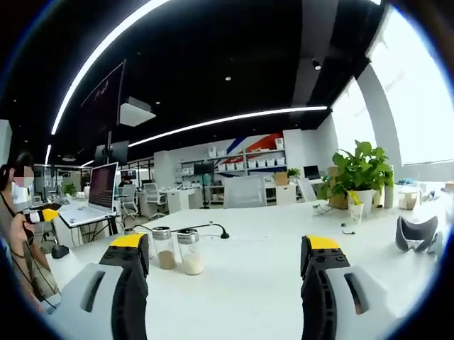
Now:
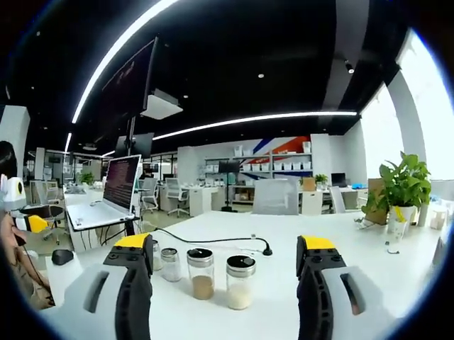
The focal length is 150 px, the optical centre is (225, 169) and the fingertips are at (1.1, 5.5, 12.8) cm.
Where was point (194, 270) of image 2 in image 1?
[158, 245]
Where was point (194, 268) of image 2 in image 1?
[157, 241]
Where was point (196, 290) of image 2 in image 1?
[162, 261]
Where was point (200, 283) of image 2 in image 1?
[165, 257]
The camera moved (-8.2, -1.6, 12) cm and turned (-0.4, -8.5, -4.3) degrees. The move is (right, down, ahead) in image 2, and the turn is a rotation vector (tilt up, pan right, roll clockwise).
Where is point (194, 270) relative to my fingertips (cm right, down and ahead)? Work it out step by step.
In image 1: (158, 245)
Lens distortion: too large to triangulate
Depth ~ 24.0 cm
Right of the camera ~ -6.3 cm
Down from the camera ~ 20.0 cm
Offset = (right, down, depth) - fingertips = (-6.3, 20.0, 24.0) - (1.1, 5.5, 12.8) = (-7.4, 14.5, 11.2) cm
If I closed now, would that point be between the fingertips? no
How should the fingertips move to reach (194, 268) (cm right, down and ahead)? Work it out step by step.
In image 1: (157, 241)
Lens distortion: too large to triangulate
Depth ~ 24.0 cm
Right of the camera ~ -6.2 cm
Down from the camera ~ 19.5 cm
Offset = (right, down, depth) - fingertips = (-6.2, 19.5, 24.0) - (1.1, 5.5, 12.8) = (-7.3, 14.0, 11.2) cm
If I closed now, would that point be between the fingertips? no
